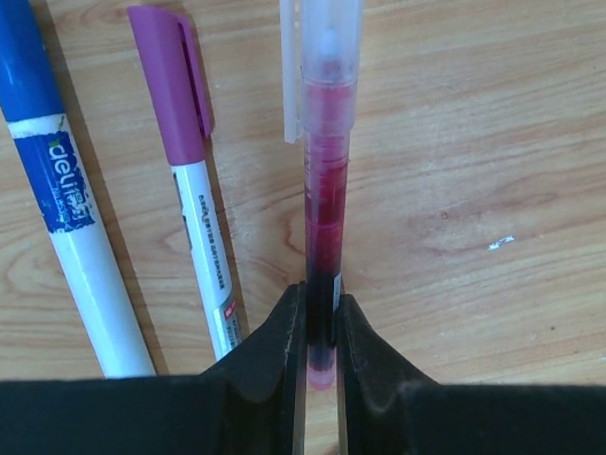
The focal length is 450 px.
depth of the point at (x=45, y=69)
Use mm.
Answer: 125 millimetres
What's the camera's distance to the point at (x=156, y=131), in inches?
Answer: 5.4 inches
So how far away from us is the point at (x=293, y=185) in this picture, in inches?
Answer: 5.6 inches
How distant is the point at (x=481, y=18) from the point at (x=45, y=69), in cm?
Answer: 12.1 centimetres
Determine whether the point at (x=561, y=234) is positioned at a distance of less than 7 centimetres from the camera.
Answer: No
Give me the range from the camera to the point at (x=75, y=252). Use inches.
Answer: 5.3 inches
